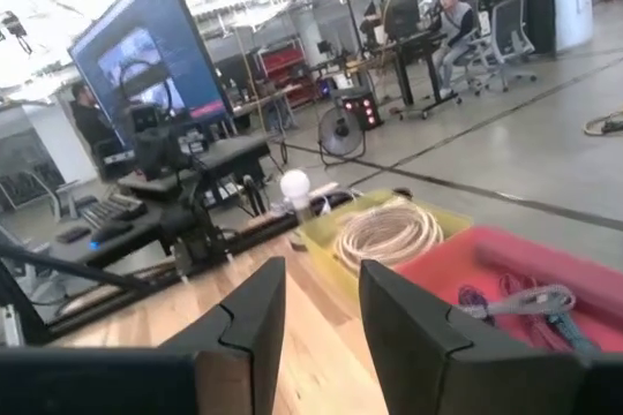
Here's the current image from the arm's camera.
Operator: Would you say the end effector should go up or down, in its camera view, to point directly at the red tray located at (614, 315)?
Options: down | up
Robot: down
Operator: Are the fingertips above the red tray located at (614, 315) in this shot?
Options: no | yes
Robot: yes
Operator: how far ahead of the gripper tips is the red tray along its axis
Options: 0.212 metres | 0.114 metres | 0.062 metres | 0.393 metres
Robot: 0.212 metres
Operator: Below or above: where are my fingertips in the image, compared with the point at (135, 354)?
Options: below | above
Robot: above
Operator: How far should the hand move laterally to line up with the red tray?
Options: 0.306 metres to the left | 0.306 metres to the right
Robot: 0.306 metres to the right
